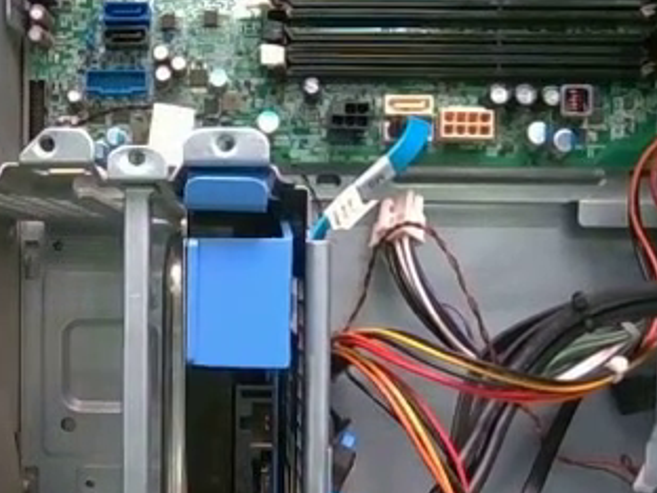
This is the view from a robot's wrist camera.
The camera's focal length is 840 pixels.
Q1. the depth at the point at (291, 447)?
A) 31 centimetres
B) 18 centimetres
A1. B) 18 centimetres

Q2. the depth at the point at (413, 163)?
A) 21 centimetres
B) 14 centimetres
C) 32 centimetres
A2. C) 32 centimetres

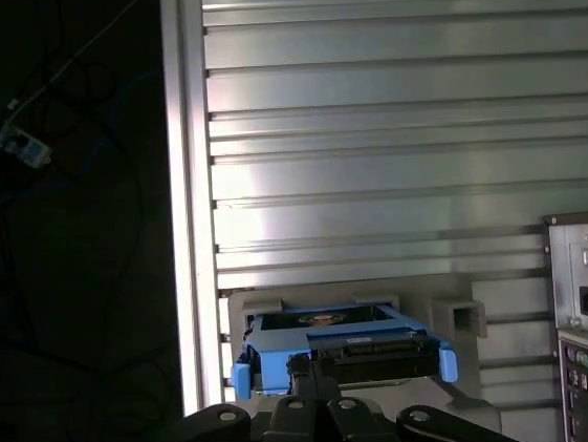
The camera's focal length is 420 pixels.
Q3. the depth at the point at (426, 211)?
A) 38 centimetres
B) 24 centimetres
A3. A) 38 centimetres

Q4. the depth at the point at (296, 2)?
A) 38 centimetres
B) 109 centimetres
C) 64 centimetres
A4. A) 38 centimetres

